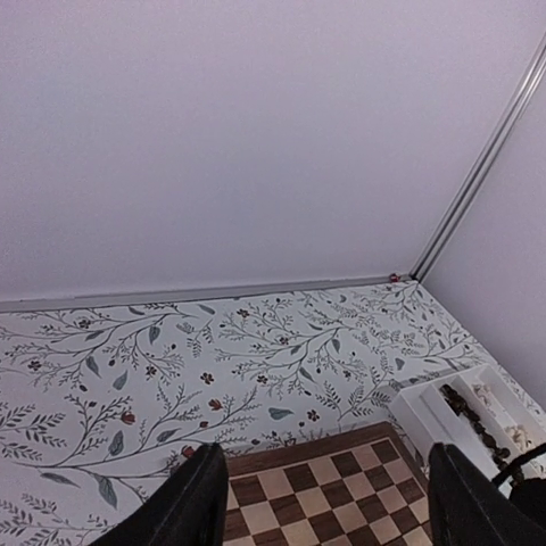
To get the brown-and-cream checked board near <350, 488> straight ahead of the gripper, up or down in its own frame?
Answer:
The gripper should go down.
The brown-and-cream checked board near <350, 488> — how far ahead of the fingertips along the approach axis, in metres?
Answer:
Roughly 0.173m.
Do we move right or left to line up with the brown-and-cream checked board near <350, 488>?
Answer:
Hmm, right.
